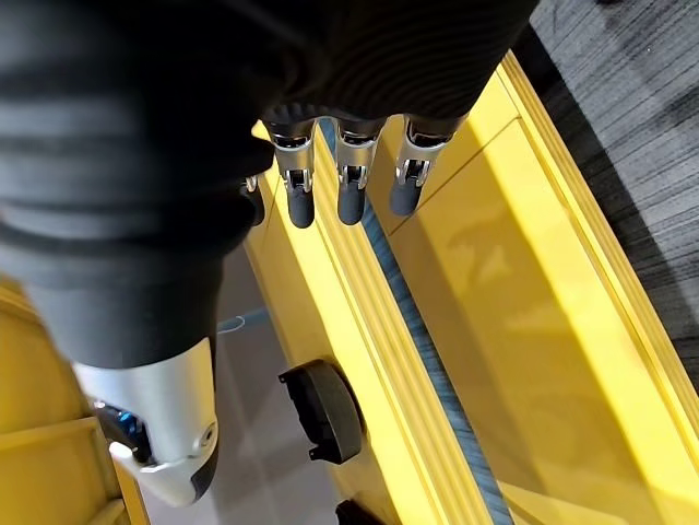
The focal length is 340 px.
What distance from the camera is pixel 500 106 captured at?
447 mm

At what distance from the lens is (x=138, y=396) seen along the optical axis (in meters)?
0.064

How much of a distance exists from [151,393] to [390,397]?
0.222 m

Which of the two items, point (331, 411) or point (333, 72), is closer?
point (333, 72)

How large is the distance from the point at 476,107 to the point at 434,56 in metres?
0.476

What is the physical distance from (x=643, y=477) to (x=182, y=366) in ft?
2.116

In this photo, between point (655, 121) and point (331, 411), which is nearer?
point (331, 411)

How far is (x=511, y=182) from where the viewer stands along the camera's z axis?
1.518 ft

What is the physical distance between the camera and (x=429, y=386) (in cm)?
26.5

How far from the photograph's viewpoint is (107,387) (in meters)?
0.061

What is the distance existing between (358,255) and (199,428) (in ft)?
0.709

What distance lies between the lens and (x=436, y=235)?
2.074 ft

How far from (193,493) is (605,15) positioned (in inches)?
27.18

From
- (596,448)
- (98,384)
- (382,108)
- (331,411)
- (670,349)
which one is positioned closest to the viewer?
(98,384)

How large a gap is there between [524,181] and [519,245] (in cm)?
9.0

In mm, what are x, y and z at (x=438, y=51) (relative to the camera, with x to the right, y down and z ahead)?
(22, -48, 73)

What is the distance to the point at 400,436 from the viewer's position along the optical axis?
25.7cm

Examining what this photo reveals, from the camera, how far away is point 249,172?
0.061m

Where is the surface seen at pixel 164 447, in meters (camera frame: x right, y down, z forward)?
(-0.035, 0.035, 0.072)

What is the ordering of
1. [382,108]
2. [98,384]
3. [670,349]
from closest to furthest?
1. [98,384]
2. [382,108]
3. [670,349]

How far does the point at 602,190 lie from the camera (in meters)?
0.547

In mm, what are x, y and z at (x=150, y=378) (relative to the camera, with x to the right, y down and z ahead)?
(-33, 18, 62)

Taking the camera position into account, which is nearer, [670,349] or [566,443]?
[670,349]
